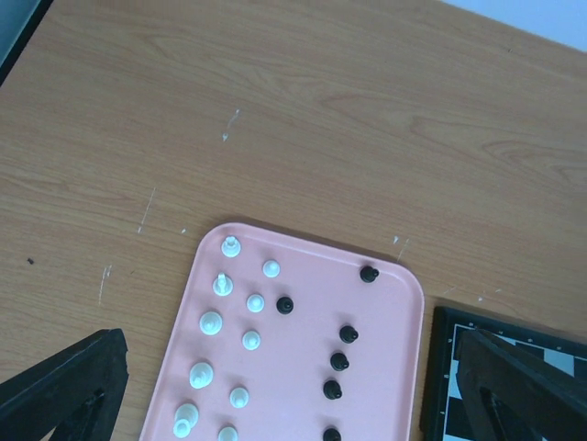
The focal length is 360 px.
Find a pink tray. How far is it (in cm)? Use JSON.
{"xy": [284, 374], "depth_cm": 31.6}
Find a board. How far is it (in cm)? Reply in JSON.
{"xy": [443, 422], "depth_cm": 31.3}
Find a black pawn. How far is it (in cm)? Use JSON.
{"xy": [349, 334], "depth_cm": 32.3}
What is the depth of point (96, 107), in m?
0.358
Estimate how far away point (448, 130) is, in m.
0.418
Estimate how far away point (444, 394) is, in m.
0.320
